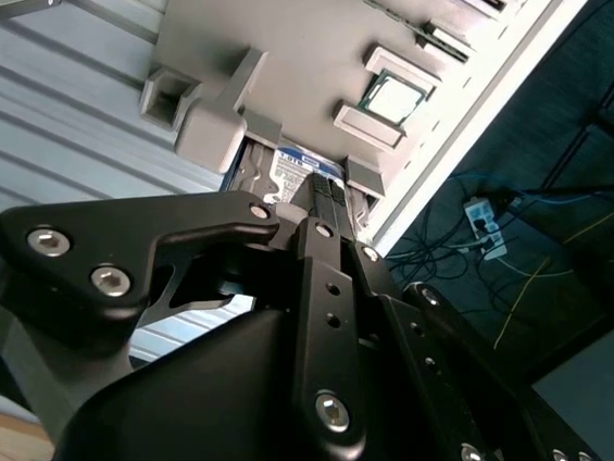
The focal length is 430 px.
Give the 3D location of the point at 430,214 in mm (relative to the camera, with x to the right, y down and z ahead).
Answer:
(385, -49, 1351)

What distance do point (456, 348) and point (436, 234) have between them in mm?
1337

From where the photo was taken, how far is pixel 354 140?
35.3 centimetres

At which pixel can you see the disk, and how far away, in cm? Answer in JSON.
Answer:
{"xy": [292, 169], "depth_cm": 31.3}

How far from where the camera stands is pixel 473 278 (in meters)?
1.48

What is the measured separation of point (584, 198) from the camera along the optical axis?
129.1 centimetres

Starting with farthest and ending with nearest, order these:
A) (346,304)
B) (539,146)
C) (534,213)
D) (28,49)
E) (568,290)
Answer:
(568,290) > (534,213) > (539,146) > (28,49) > (346,304)

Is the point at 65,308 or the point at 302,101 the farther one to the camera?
the point at 302,101

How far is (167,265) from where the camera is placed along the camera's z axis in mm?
93

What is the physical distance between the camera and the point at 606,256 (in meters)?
1.41

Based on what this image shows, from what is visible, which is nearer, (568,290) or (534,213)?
(534,213)

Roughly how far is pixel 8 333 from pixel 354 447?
2.41 inches

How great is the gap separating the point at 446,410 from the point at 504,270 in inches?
59.86

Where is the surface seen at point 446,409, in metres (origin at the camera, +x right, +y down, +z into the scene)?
(0.024, 0.031, 0.076)

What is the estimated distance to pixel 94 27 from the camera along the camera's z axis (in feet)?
1.03

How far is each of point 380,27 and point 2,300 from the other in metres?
0.30

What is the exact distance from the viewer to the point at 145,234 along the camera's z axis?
0.08m

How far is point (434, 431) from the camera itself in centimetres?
7.1
